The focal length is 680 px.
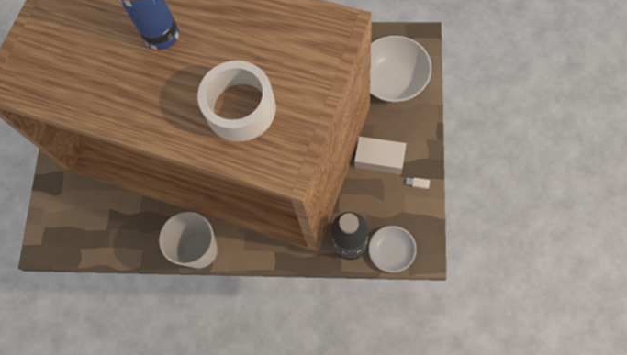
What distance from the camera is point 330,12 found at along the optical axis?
995 millimetres

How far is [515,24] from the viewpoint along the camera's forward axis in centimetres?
214.4

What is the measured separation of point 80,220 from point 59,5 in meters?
0.41

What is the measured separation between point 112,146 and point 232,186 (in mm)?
245

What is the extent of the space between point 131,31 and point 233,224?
39.3 centimetres

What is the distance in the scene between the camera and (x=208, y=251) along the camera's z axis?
112.6 centimetres

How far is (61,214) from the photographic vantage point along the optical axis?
4.159 feet

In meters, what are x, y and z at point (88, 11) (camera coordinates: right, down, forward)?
(-0.334, -0.247, 1.024)

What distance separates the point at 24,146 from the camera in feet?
6.98

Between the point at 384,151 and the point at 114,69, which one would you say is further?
the point at 384,151

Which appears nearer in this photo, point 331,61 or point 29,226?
point 331,61

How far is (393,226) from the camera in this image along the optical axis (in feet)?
3.93

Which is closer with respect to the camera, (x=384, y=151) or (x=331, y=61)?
(x=331, y=61)

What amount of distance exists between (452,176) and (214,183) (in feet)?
3.14

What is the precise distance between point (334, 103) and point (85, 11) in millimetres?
402

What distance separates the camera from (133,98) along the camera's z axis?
972mm

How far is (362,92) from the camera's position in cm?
113.9

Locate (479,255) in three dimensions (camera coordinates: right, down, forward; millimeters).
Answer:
(473, 222, 1916)

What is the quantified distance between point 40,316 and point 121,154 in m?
0.91

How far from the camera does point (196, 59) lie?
3.234 ft

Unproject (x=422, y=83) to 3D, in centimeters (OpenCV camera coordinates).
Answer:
(20.6, -17.6, 127.5)
